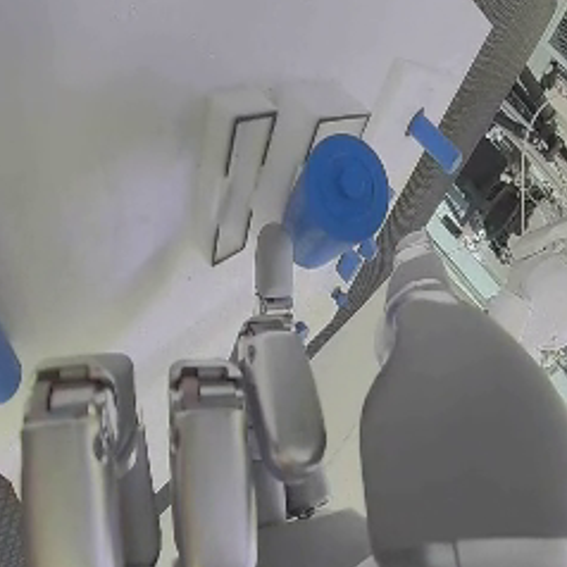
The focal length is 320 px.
The depth of pixel (456, 44) is 0.193 metres.
Going straight from pixel (291, 1) to pixel (91, 227) covers 0.084 metres.
Pixel (506, 75) appears at a camera distance of 0.365 metres.
In camera coordinates, pixel (148, 98) has a depth of 0.081 metres.
Along the camera's viewing axis, pixel (239, 89) is 0.102 metres out.
In camera coordinates, pixel (291, 1) has a depth of 0.092 metres.
The direct distance between pixel (456, 44) and pixel (237, 141) works out to 0.198 metres.
